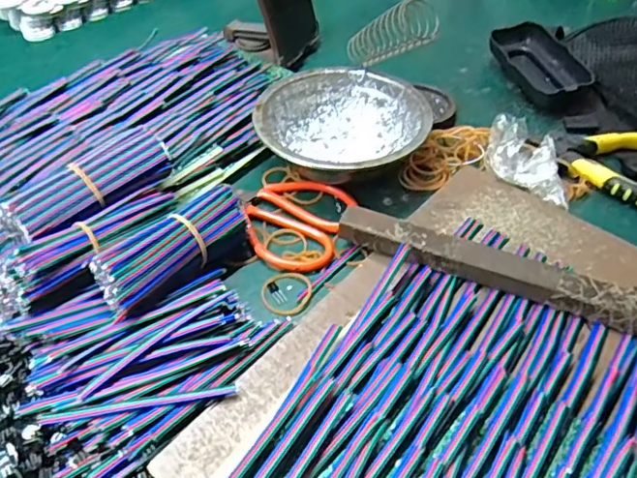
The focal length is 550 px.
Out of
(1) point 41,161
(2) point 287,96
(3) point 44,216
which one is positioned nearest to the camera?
(3) point 44,216

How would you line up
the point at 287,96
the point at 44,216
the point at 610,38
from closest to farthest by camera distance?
the point at 44,216 → the point at 287,96 → the point at 610,38

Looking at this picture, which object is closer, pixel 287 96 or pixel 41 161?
pixel 41 161

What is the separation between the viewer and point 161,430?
0.896 ft

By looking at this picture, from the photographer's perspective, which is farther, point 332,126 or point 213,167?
point 332,126

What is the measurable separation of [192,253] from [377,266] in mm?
116

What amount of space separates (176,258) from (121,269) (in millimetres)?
35

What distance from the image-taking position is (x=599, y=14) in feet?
2.198

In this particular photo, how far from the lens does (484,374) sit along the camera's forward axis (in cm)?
29.3

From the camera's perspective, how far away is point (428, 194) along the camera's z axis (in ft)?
1.337

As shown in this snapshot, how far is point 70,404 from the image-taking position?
276mm

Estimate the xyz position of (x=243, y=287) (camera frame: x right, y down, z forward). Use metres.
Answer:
(-0.048, 0.032, 0.353)

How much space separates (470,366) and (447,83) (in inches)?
12.28

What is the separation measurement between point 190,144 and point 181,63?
0.108m

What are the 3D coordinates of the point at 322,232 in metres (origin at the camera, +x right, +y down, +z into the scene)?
(0.003, -0.004, 0.376)

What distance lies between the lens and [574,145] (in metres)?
0.434

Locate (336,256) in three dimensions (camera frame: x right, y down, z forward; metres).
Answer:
(0.012, 0.012, 0.366)

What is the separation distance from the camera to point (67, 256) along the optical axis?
0.315 m

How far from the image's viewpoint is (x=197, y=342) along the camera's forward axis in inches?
11.88

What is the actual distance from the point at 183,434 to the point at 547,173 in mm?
305

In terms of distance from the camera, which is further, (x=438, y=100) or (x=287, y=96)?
(x=438, y=100)

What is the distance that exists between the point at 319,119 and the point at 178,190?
0.455 feet

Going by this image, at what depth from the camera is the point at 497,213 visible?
0.386 metres
